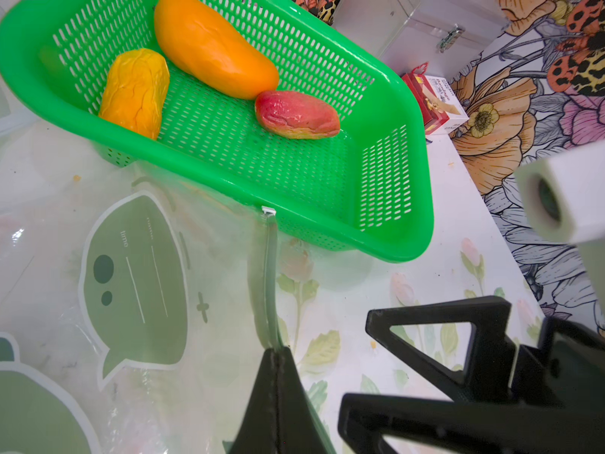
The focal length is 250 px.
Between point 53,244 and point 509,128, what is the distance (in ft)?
2.50

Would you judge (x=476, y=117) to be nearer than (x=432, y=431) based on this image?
No

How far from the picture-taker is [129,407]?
18.7 centimetres

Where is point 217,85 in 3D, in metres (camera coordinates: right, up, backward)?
(-0.104, 0.161, -0.296)

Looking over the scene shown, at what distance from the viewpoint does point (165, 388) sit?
0.20m

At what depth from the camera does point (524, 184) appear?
0.439ft

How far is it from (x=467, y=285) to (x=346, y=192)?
0.24 m

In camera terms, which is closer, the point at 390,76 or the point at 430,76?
the point at 390,76

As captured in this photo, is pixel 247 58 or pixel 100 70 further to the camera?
pixel 247 58

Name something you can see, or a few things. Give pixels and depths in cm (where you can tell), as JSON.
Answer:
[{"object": "orange mango", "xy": [216, 50], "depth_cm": 27.5}, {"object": "empty zip-top bag", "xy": [133, 275]}, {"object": "green basket", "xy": [199, 167], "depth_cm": 17.8}]

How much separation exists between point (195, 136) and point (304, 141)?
15.3cm

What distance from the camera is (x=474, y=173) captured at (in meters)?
0.63

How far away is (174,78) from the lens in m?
0.30

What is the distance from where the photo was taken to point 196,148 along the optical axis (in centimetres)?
28.5

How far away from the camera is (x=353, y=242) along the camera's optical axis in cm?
22.4

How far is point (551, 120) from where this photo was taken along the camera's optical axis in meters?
0.51

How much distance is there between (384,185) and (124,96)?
0.30m

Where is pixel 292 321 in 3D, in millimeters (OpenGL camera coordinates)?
(-13, -94, -273)
